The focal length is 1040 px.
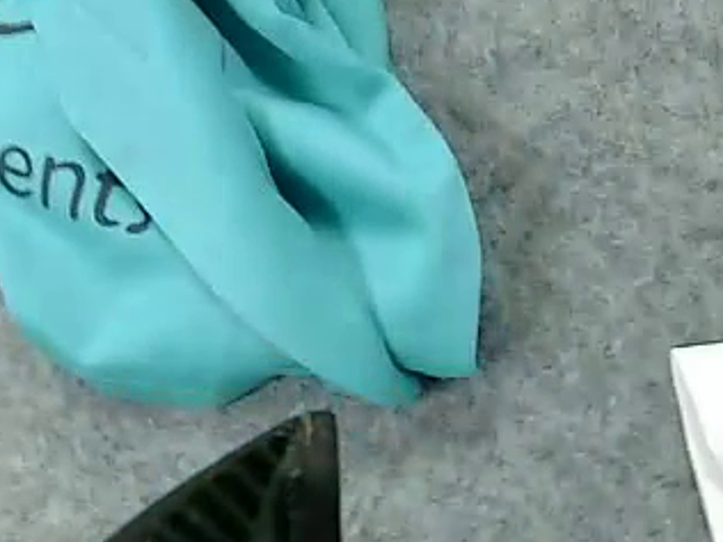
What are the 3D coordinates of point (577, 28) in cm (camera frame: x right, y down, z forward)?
(5.9, -6.6, 28.3)

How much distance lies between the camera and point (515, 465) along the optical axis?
0.27 metres

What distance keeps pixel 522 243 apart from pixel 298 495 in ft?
0.56

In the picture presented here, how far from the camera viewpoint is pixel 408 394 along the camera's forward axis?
0.26 m

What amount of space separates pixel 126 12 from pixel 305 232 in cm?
6.7

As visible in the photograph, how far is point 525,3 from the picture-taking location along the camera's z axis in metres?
0.29

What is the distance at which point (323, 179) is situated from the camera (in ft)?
0.84

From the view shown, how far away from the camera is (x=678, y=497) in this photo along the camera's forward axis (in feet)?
0.88

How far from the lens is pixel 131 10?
0.25m

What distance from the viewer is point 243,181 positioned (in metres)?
0.25

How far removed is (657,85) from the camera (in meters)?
0.28

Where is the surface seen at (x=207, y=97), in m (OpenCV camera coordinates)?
(-0.036, -0.041, 0.247)

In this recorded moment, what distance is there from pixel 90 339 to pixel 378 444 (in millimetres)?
79

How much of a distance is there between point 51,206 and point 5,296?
0.03 meters

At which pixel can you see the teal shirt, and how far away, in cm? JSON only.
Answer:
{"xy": [200, 83], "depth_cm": 24.7}
